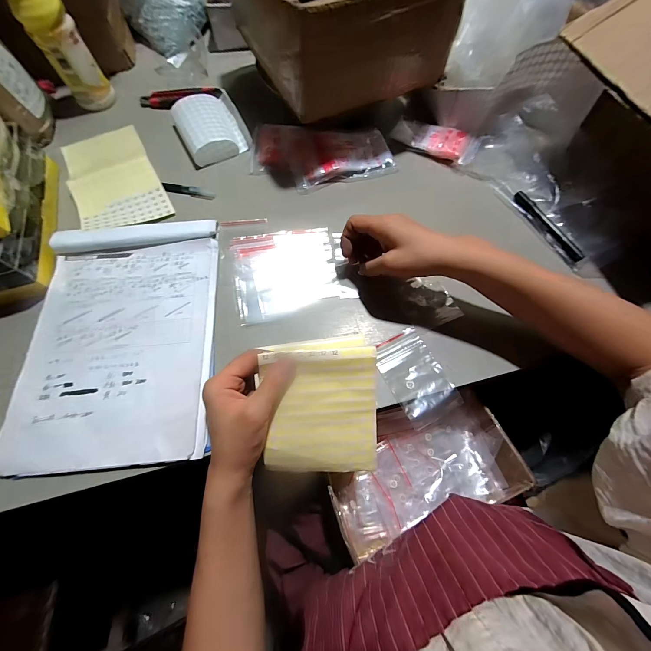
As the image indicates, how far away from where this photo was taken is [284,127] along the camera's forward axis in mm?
492

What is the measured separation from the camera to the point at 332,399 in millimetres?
319

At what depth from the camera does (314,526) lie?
42.3 centimetres

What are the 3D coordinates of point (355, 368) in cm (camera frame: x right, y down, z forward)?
(3.2, 4.6, 31.6)

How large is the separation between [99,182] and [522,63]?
2.147 ft

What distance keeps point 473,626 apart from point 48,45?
0.833 metres

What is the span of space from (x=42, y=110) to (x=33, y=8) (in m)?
0.128

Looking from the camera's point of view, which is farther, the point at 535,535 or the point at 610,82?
the point at 610,82

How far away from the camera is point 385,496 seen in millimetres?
402

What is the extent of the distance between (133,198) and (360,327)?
40.0 centimetres

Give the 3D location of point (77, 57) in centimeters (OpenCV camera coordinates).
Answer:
(-39.6, -42.7, 46.8)

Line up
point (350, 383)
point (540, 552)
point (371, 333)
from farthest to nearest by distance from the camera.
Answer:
point (371, 333) > point (350, 383) > point (540, 552)

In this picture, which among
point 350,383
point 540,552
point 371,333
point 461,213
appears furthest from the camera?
point 461,213

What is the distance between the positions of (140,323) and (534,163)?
619 millimetres

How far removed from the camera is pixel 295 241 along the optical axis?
41.7cm

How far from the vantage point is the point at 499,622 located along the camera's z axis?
0.583ft

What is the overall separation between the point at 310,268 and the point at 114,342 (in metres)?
0.265

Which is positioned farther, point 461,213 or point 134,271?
point 461,213

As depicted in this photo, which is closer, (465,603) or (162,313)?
(465,603)

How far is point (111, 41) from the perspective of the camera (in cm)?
53.8

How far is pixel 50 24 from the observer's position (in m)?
0.427

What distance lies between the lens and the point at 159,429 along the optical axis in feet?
1.064

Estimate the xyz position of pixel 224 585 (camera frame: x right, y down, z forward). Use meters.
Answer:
(-0.097, 0.248, 0.280)
